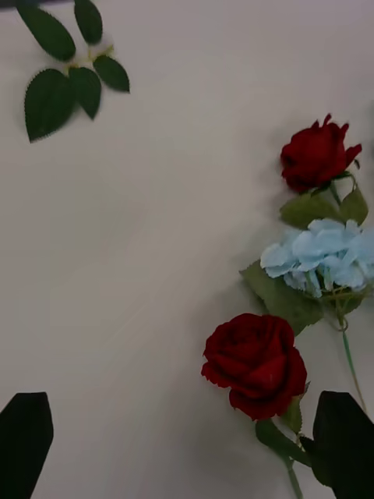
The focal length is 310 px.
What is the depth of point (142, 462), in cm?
26.1
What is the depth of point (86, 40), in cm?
31.8
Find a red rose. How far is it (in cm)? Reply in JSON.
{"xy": [258, 362], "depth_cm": 24.4}
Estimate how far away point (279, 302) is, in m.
0.310
